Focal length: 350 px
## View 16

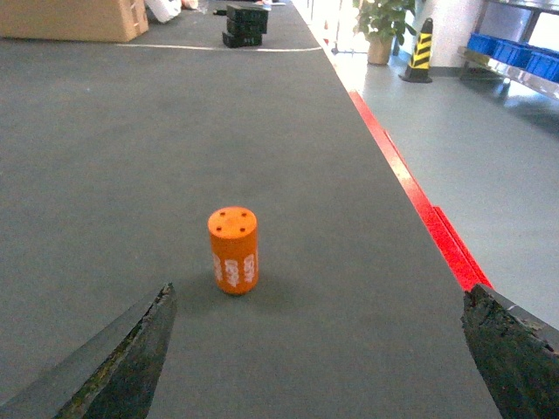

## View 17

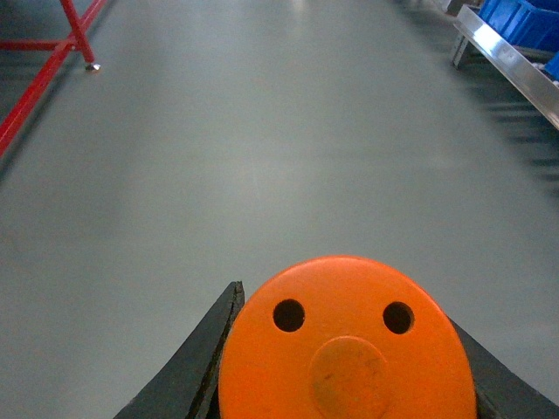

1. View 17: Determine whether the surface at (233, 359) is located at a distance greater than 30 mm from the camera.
Yes
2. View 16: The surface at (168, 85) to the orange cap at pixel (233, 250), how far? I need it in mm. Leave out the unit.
751
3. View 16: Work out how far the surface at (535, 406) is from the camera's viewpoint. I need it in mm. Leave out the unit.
73
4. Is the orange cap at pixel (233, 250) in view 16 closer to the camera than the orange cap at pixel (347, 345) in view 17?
No
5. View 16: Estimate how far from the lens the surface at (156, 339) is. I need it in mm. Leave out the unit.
87
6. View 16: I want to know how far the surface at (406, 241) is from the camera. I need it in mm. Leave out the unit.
432
